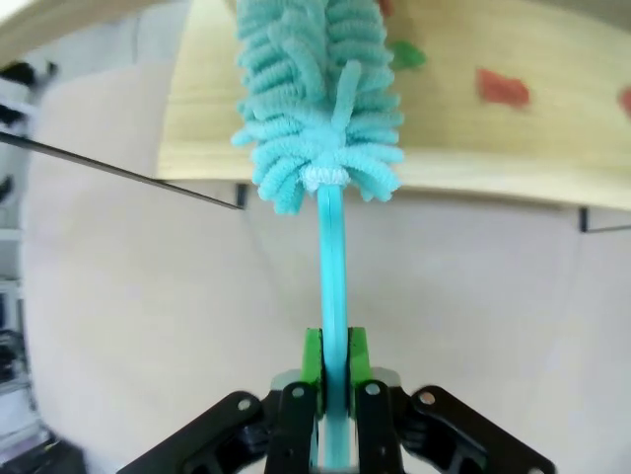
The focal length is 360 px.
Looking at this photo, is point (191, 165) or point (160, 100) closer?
point (191, 165)

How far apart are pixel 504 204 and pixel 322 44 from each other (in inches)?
11.63

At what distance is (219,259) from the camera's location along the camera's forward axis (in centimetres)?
39.0

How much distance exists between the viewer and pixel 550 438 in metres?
0.325

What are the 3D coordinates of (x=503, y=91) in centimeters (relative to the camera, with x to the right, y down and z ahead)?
(12.2, -9.8, 19.1)

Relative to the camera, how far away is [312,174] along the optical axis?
0.130 metres

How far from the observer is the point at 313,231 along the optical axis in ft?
1.225

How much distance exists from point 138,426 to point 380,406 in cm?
46.6

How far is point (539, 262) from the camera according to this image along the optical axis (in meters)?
0.333

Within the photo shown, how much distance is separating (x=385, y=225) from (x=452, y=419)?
28.5 centimetres

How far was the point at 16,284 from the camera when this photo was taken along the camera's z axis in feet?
4.721

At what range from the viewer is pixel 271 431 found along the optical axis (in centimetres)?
8.5

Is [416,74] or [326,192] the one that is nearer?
[326,192]

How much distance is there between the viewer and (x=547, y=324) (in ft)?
1.084

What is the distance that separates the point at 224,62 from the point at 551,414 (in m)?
0.494

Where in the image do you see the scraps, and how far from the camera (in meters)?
[504,87], 0.190 meters

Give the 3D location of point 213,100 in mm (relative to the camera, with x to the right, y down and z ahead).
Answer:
(-68, -98, 221)

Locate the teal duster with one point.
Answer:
(320, 89)

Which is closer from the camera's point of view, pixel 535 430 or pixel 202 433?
pixel 202 433
